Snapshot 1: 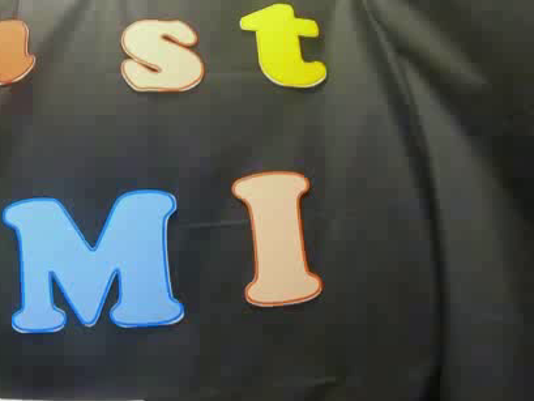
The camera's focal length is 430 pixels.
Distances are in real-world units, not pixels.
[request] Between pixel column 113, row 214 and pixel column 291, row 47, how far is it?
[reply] 608 mm
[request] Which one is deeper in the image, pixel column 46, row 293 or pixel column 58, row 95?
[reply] Pixel column 58, row 95
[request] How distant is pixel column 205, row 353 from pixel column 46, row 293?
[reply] 330 mm
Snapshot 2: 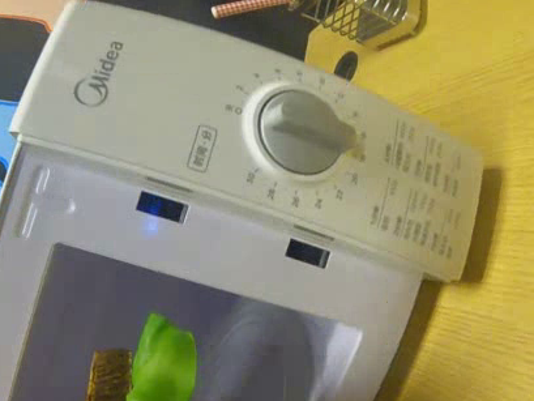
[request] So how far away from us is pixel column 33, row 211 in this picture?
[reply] 168 mm
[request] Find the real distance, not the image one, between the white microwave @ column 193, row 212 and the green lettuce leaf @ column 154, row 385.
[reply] 102 mm
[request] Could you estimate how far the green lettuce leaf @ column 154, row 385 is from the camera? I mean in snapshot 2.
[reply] 109 mm
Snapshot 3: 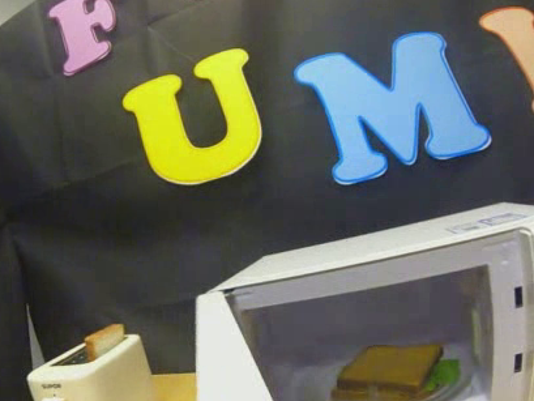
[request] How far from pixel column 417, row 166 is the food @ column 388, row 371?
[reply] 453 mm
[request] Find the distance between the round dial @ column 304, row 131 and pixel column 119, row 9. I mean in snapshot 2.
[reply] 97 mm
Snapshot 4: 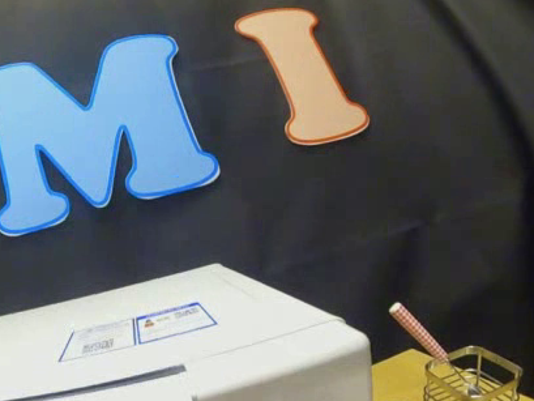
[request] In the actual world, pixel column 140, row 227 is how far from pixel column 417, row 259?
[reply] 428 mm
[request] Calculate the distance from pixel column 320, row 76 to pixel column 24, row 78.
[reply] 464 mm
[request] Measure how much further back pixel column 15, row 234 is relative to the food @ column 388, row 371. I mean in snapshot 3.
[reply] 530 mm
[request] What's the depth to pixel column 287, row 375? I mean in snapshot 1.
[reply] 751 mm
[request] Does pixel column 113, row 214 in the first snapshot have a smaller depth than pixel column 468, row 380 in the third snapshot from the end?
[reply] No
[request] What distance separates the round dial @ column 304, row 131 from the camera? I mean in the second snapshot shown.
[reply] 175 mm
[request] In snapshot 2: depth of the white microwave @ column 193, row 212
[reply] 195 mm
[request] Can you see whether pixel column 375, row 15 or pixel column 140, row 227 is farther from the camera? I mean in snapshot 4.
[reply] Pixel column 375, row 15
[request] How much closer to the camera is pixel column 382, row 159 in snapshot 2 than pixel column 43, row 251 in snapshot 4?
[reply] 327 mm
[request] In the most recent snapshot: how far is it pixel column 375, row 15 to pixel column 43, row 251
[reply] 734 mm
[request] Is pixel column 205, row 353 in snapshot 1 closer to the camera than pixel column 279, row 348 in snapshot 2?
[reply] No
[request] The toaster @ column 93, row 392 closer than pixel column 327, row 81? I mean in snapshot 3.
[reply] Yes
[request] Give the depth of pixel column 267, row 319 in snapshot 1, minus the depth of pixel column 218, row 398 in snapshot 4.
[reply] 645 mm
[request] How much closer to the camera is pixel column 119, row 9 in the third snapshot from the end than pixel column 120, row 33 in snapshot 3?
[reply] 841 mm
